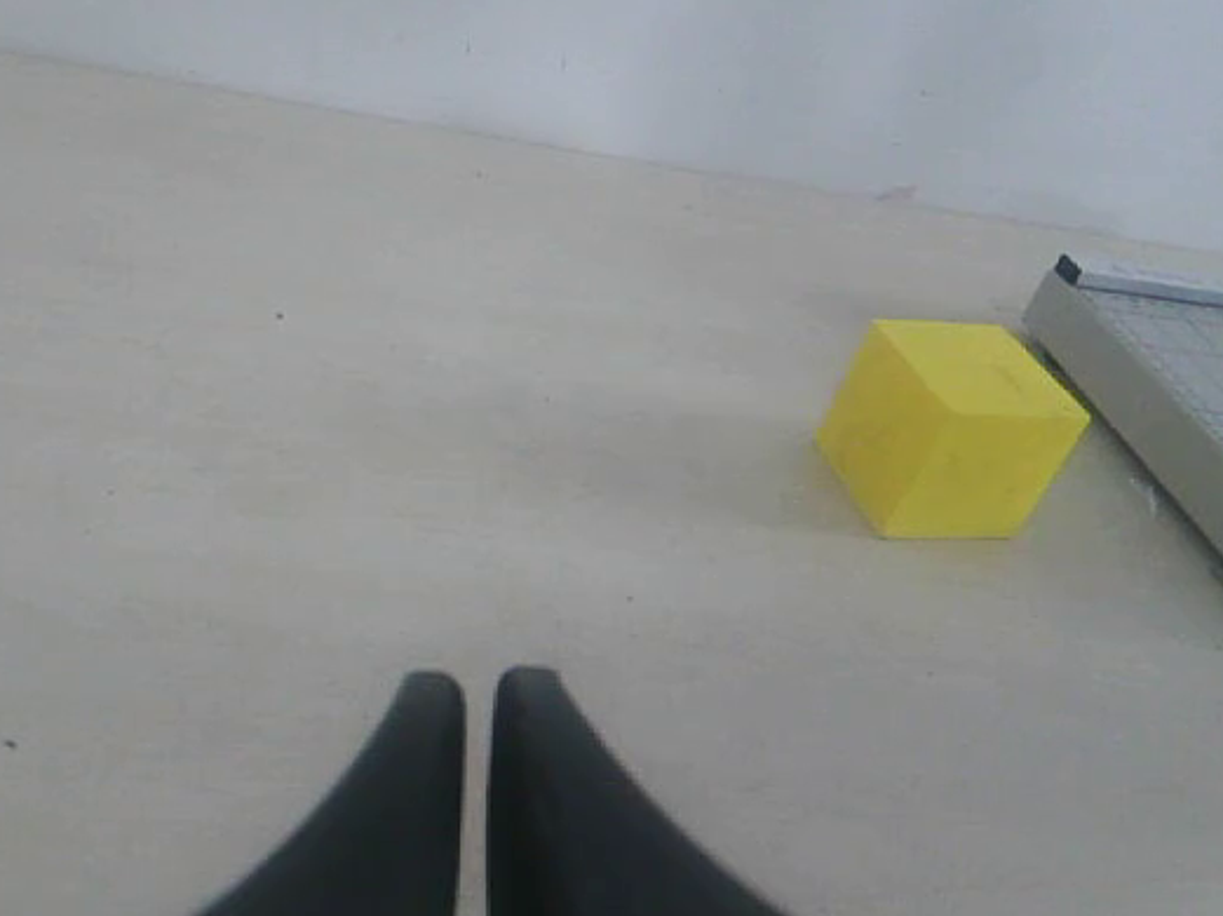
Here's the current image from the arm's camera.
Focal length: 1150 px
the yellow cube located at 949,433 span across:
8cm
